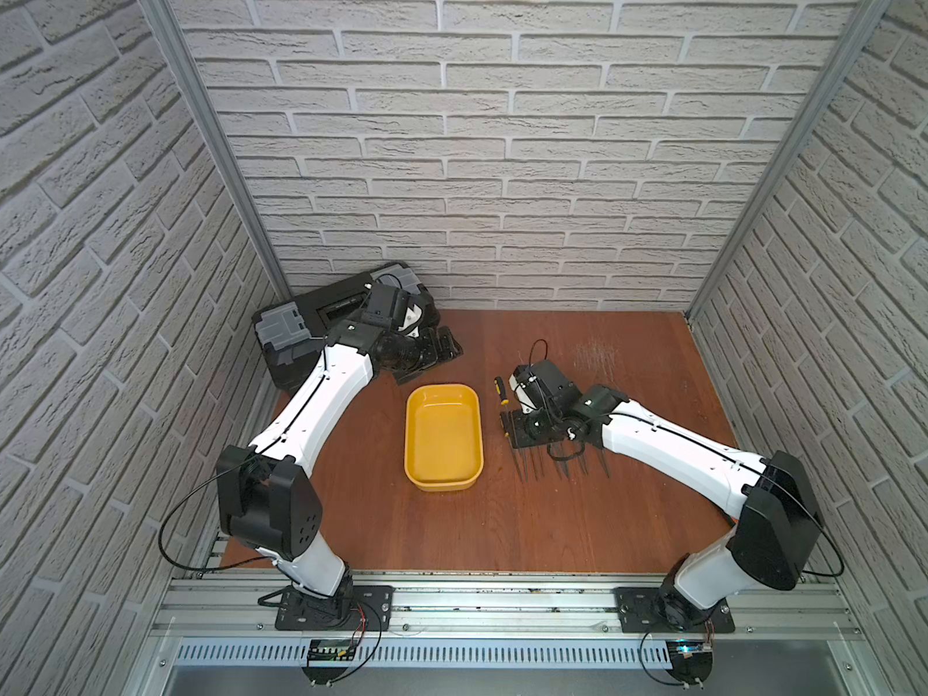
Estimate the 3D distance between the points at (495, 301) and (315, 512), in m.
0.870
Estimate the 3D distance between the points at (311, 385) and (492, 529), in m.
0.516
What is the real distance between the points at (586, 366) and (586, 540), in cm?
44.1
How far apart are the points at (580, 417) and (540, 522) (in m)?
0.379
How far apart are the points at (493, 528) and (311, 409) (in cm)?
51.2
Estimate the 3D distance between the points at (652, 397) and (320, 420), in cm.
84.1
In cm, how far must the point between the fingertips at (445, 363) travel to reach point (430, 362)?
10.7
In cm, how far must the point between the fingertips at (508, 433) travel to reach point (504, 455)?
13.4
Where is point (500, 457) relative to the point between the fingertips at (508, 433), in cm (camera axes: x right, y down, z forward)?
-0.9, 7.6, 11.1
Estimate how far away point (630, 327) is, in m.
1.208
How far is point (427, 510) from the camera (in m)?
0.878
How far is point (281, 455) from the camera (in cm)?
45.5
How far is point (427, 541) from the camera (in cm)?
83.8
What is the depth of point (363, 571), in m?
0.827
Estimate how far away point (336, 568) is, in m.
0.644
